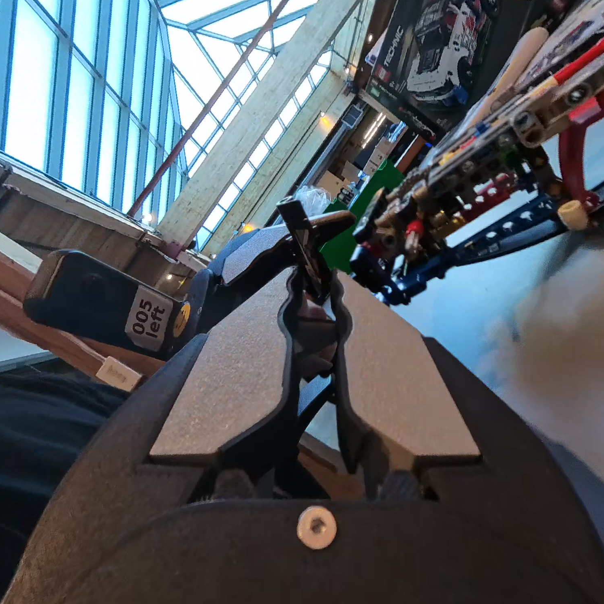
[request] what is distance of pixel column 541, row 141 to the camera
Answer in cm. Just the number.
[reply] 12.6
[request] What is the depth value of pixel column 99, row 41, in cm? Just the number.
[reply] 489.4
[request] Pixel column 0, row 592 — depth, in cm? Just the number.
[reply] 19.9
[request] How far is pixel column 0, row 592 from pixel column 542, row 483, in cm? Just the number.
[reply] 29.6
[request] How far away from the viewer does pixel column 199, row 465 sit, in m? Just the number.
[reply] 0.063
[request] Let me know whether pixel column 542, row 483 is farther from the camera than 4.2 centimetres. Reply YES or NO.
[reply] YES
